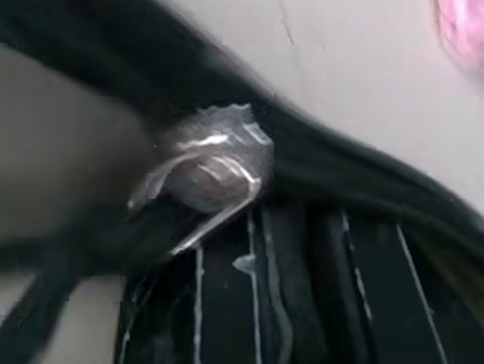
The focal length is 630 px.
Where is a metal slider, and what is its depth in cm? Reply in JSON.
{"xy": [217, 154], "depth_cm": 7.4}
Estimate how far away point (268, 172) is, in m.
0.075
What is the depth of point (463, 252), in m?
0.076
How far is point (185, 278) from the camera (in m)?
0.066
